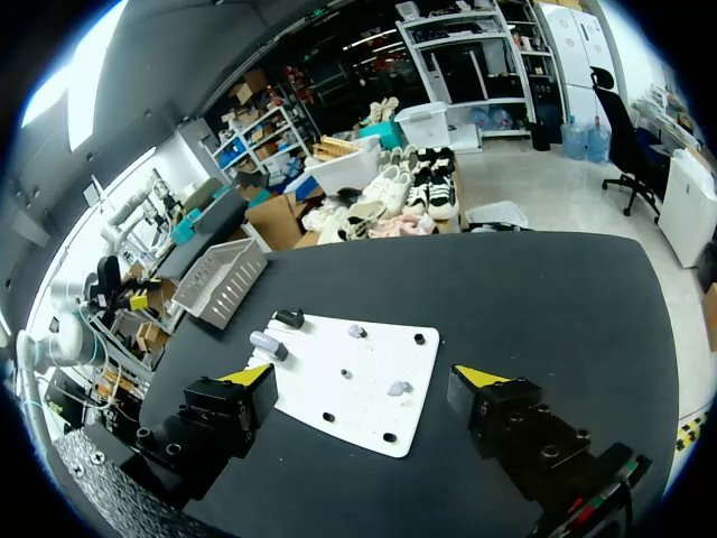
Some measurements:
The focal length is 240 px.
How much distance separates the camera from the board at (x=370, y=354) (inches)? The board at (x=370, y=354) sits about 11.5 in away.
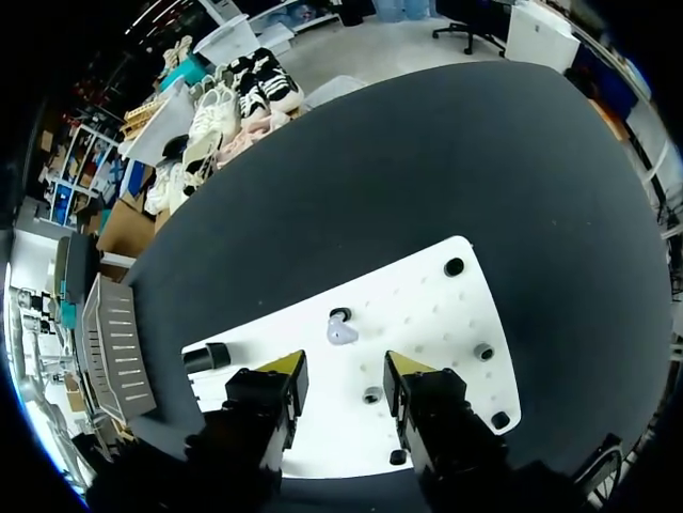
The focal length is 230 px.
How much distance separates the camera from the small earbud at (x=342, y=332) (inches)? The small earbud at (x=342, y=332) sits about 4.7 in away.
